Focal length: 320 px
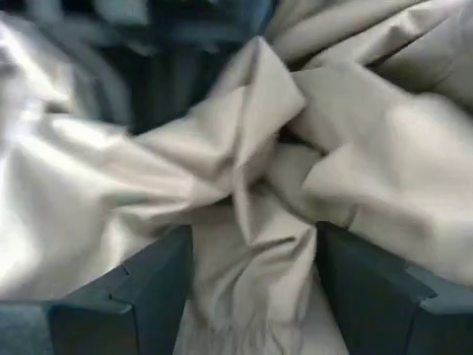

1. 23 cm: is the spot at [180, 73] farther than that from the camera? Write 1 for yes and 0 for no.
0
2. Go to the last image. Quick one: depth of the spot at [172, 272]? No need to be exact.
8 cm
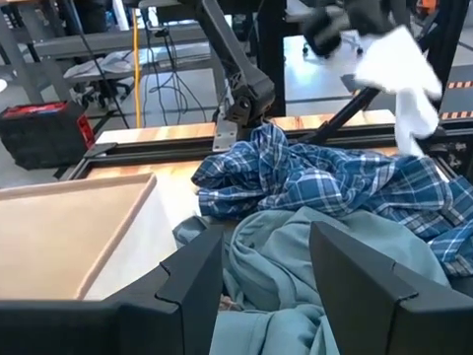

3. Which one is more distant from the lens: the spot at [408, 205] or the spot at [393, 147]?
The spot at [393, 147]
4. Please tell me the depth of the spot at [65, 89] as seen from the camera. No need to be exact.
238 cm
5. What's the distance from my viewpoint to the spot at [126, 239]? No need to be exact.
25 cm
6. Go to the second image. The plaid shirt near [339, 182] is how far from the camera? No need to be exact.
40 cm
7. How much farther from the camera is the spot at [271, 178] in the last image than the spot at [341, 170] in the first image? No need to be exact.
37 cm
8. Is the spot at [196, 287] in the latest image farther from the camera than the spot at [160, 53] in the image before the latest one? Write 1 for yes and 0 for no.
0
